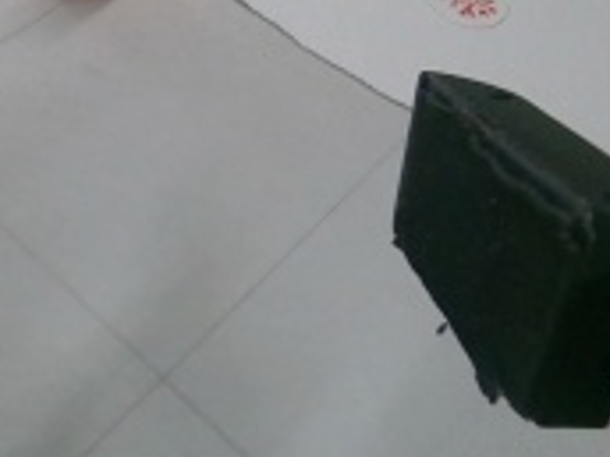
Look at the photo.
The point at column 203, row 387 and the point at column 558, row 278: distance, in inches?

3

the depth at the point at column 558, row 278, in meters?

0.09

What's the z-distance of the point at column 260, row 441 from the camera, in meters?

0.15

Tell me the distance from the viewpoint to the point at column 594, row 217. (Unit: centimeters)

8

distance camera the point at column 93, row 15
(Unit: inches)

8

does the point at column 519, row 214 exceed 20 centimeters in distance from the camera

No.

